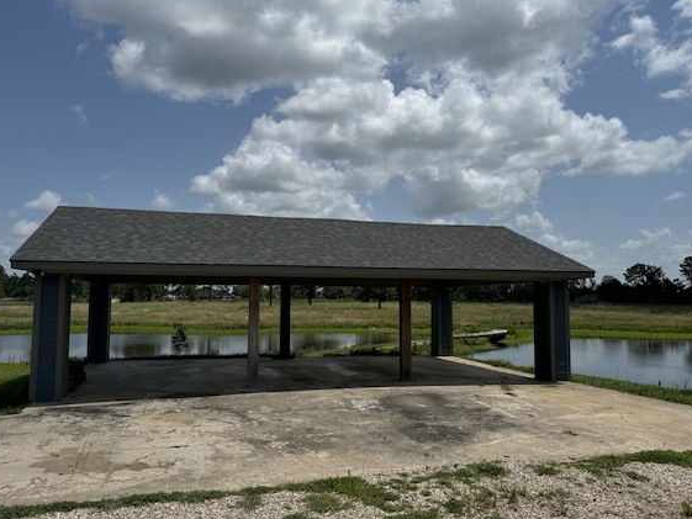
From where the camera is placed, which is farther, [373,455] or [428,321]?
[428,321]

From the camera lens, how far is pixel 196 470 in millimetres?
5576

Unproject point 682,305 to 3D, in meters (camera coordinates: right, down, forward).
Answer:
(40.95, 5.58, 62.65)

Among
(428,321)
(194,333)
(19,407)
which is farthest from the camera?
(428,321)

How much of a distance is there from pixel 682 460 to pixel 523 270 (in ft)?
19.9

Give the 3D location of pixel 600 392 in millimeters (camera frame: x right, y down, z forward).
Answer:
(5383, 2828, 10878)

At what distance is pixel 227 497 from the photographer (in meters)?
4.74

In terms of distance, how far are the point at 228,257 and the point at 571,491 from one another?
749 cm

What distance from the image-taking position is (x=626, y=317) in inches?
1786

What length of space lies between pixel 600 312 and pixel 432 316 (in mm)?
41892

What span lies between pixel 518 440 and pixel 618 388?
19.1ft

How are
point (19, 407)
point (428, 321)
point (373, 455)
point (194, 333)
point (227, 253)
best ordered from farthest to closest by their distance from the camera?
point (428, 321), point (194, 333), point (227, 253), point (19, 407), point (373, 455)

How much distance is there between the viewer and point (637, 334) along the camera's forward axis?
3315 centimetres

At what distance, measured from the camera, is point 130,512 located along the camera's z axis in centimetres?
437

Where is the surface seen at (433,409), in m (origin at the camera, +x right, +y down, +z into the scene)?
(1.51, 2.60, 8.83)

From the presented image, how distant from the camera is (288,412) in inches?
335

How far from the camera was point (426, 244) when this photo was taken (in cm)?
1315

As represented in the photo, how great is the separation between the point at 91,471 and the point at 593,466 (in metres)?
5.54

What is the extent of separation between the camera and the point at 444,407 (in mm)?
9031

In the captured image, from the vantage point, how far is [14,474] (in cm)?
539

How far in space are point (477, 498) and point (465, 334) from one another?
74.9 feet

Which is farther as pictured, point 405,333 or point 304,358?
point 304,358

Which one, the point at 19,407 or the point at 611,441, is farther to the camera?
the point at 19,407
